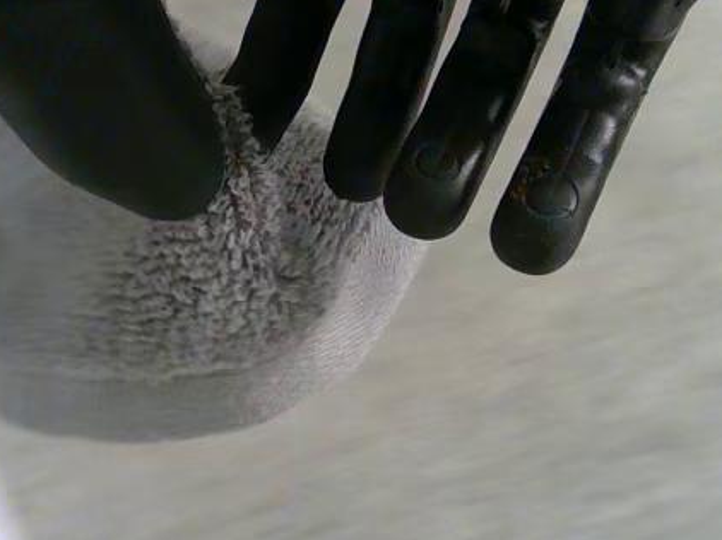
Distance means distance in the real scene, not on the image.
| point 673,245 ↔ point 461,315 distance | 201 mm. |
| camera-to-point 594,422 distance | 618 mm. |
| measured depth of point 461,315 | 589 mm. |
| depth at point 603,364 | 613 mm. |
